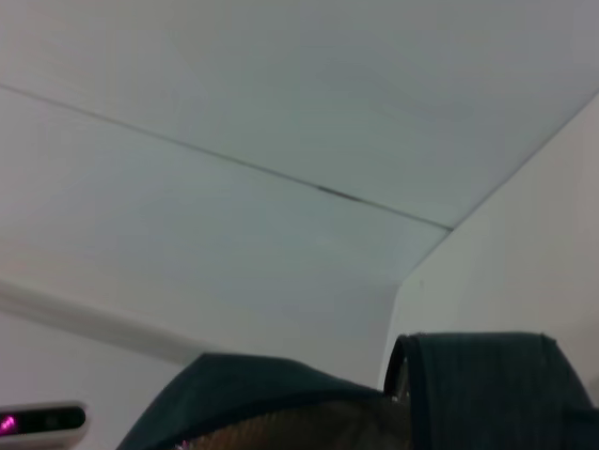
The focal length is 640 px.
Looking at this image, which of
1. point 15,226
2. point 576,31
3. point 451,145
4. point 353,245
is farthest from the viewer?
point 15,226

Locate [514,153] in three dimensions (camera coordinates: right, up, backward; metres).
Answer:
(0.177, 0.059, -0.533)

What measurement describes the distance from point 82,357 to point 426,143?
0.959 meters

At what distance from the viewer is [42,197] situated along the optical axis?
0.794m

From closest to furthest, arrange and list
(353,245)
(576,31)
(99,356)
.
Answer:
(576,31) < (353,245) < (99,356)

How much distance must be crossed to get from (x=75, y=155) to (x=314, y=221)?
261 mm

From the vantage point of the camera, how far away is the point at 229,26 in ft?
1.547

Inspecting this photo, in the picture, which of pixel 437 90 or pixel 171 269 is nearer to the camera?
pixel 437 90

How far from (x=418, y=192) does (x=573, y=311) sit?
0.219 m

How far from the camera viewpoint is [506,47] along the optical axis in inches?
17.22

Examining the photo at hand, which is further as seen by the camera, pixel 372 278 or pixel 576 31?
pixel 372 278

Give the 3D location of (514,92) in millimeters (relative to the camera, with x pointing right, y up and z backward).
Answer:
(157, 97, -472)

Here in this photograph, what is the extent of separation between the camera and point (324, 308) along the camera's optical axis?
89.7cm

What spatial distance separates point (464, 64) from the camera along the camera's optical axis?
0.458m

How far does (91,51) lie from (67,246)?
447 mm

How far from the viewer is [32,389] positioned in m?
1.256

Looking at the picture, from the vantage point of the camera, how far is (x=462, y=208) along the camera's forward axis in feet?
2.022

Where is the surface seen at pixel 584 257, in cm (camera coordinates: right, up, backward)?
(18.6, -2.1, -42.2)

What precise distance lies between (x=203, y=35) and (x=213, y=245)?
35.9 centimetres

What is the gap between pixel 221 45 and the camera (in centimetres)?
49.1

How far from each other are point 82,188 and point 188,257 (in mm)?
167

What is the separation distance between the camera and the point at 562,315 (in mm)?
428

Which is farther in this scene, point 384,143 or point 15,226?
point 15,226
